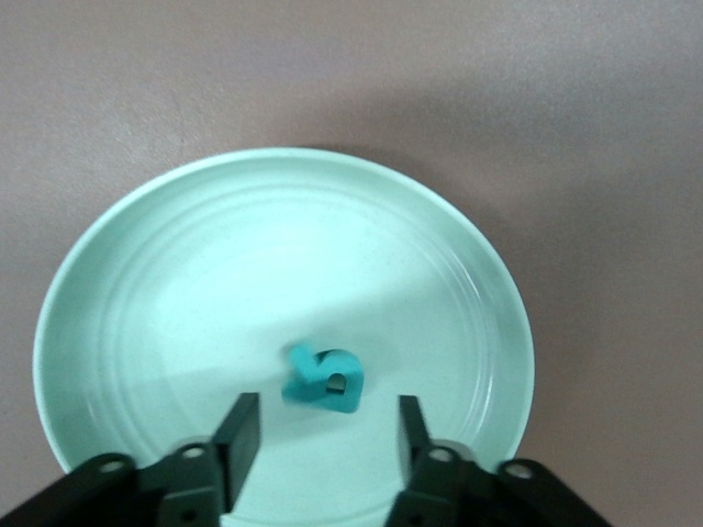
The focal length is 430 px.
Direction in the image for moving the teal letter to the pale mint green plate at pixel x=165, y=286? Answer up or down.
Up.
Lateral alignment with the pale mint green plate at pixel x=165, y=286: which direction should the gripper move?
Left.
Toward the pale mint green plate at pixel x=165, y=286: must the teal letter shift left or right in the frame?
Left.
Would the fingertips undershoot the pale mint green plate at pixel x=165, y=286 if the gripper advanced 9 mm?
Yes.
